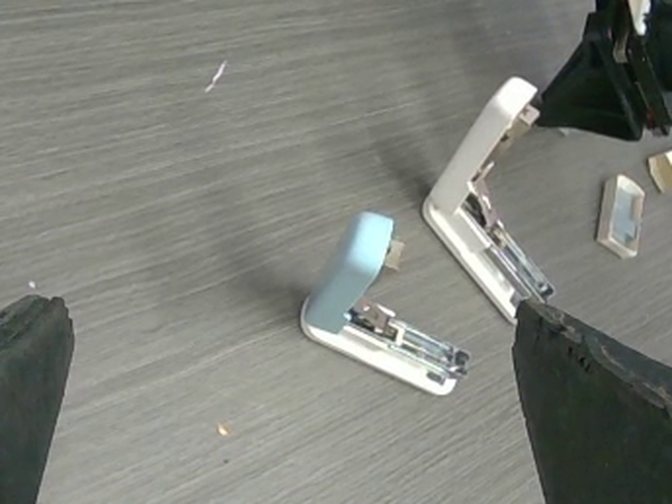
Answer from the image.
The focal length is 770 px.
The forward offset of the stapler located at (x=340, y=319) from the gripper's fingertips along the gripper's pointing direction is 13 centimeters.
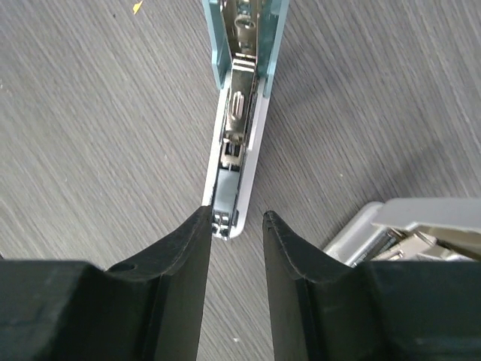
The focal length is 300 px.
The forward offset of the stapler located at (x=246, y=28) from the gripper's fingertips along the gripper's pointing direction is 4 centimeters.
